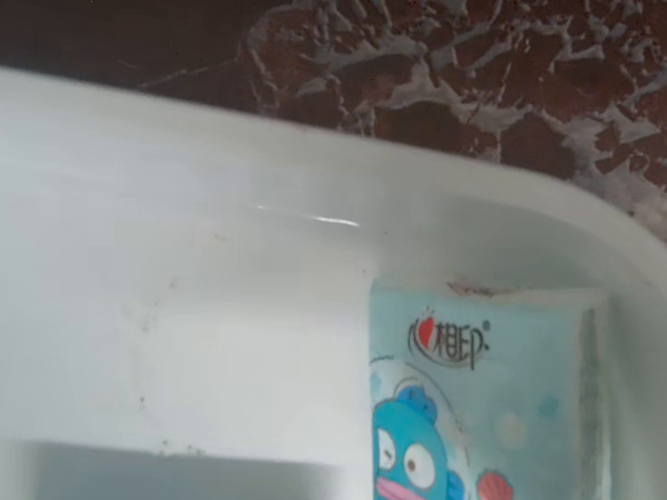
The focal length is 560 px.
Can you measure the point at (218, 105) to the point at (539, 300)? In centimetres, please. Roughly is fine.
10 cm.
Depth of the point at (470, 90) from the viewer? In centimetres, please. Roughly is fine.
15 cm.
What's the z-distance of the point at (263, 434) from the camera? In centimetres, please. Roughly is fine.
16 cm.
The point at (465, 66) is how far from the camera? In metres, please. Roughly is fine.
0.15 m.
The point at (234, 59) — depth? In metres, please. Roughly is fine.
0.16 m.
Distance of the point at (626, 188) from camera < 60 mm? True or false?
False.
